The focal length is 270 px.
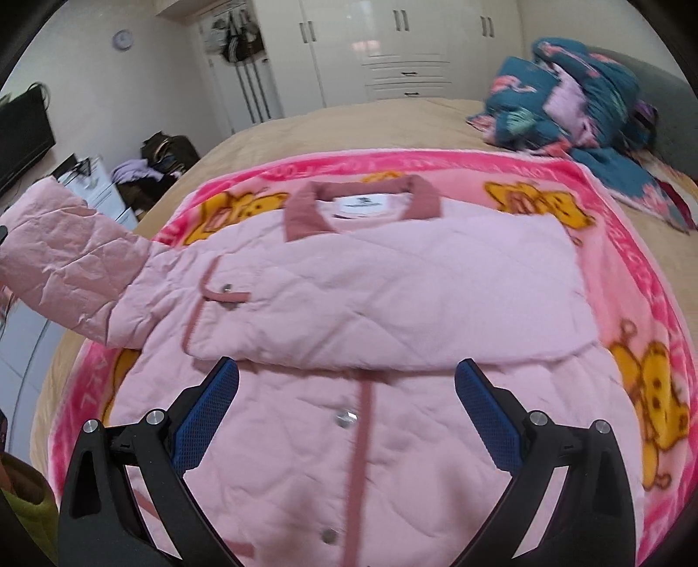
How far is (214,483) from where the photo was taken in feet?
0.504

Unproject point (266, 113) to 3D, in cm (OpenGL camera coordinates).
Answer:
(-94.5, 203.5, -256.4)

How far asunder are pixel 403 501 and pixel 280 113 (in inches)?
131.93

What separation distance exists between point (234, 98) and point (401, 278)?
3378mm

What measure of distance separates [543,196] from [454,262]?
344mm

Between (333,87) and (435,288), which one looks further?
(333,87)

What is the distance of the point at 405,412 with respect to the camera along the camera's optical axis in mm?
191

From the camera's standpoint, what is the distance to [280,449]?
178 mm

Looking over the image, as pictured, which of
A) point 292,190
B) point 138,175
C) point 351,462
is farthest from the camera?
point 138,175

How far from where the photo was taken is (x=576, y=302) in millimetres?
194

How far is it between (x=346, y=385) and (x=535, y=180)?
560 millimetres

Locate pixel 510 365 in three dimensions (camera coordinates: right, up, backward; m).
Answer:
(0.141, -0.068, -0.192)

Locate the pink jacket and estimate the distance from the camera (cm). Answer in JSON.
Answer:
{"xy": [393, 305], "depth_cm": 21.9}

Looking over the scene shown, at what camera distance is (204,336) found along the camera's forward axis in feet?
0.777

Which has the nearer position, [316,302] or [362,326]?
[362,326]

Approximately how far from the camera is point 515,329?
197mm

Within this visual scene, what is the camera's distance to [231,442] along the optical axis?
18.3 cm

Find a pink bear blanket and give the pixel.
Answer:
(646, 279)

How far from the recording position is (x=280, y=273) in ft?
0.911

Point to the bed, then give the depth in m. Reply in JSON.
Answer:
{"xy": [349, 118], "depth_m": 1.017}
